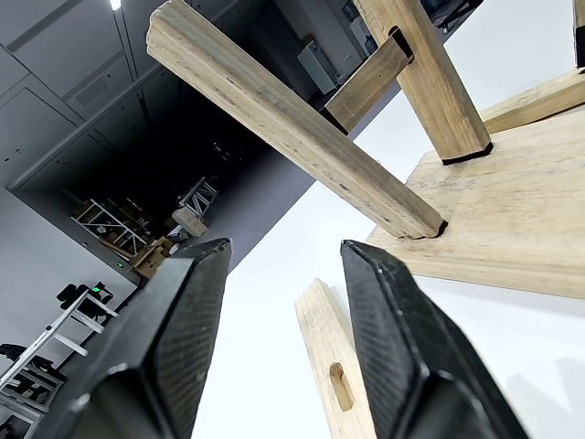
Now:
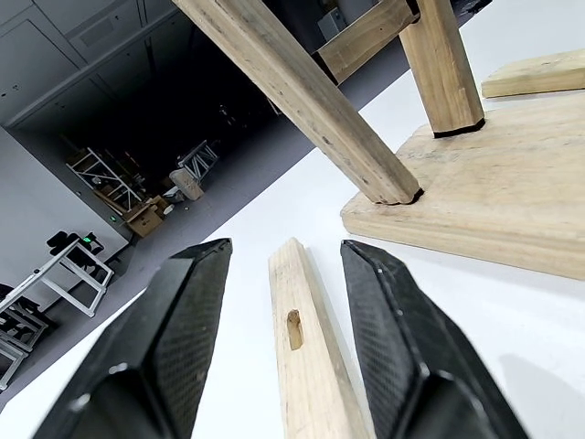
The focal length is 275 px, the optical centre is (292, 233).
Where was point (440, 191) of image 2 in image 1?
[465, 222]
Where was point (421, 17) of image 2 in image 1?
[415, 58]
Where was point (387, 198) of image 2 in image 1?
[411, 234]
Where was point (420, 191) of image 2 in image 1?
[444, 223]
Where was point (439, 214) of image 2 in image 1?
[470, 247]
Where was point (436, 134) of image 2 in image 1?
[445, 161]
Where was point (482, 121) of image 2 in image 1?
[490, 145]
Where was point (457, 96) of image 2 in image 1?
[461, 125]
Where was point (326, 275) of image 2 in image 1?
hidden
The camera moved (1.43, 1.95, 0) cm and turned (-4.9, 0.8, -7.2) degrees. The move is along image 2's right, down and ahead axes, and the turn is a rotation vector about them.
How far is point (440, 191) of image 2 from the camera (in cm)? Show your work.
In image 1: (465, 222)
Lens distortion: small
Corrected for the turn = (465, 222) rotated by (4.9, -0.8, 7.2) degrees = (462, 220)
Parallax in y = 220 − 191 = 29 px
Pixels from centre = 220 − 233 = -13 px
Depth = (focal length × move down − pixels from centre × move ahead) / parallax = (275 × 1.95 − (-13) × 0) / 29 = (536.25 − 0) / 29 = 536.25 / 29 = 18.5 cm
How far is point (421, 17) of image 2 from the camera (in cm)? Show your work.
In image 1: (415, 58)
Lens distortion: small
Corrected for the turn = (415, 58) rotated by (4.9, -0.8, 7.2) degrees = (441, 42)
Parallax in y = 42 − 17 = 25 px
Pixels from centre = 42 − 233 = -191 px
Depth = (focal length × move down − pixels from centre × move ahead) / parallax = (275 × 1.95 − (-191) × 0) / 25 = (536.25 − 0) / 25 = 536.25 / 25 = 21.4 cm
